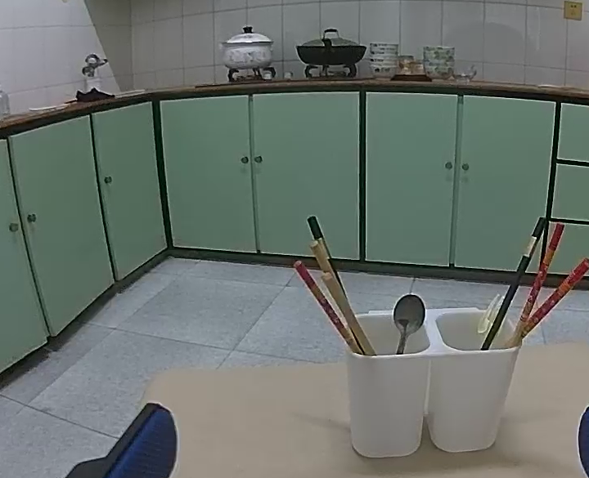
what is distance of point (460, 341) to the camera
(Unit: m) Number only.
0.441
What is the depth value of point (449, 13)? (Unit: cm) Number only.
204.9
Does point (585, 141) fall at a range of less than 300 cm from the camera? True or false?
True.
